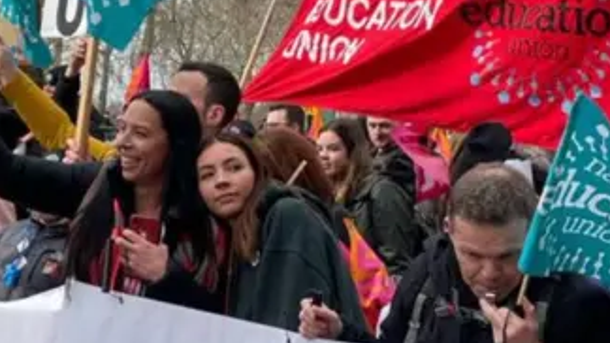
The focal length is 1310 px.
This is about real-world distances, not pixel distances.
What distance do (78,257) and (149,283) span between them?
273 mm

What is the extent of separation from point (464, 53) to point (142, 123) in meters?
0.98

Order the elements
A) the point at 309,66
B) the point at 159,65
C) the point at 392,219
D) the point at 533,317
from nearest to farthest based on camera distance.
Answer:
the point at 533,317 → the point at 309,66 → the point at 392,219 → the point at 159,65

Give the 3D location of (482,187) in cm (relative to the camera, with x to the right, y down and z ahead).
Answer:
(39, 3, 288)

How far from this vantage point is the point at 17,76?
4527 millimetres

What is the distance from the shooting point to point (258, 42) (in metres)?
4.09

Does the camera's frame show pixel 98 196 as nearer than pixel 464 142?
Yes

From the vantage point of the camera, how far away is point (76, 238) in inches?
141

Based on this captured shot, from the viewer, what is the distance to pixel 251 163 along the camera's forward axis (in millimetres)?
3509

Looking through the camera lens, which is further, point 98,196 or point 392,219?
point 392,219

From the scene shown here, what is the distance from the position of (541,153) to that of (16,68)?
2.84m

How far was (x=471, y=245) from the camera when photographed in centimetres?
286

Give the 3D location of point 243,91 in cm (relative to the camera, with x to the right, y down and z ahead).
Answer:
(-19, -25, 411)

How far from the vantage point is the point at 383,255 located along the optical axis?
17.9 ft

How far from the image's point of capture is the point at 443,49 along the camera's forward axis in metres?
3.91

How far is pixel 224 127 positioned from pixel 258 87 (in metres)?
0.19

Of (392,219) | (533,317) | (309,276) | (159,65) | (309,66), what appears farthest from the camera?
(159,65)

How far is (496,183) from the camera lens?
9.46 feet

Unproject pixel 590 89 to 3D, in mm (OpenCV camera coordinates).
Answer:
(781, -225, 3652)

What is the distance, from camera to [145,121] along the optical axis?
3577 millimetres

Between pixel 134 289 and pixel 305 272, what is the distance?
504 millimetres

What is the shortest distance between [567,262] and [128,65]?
3727 cm
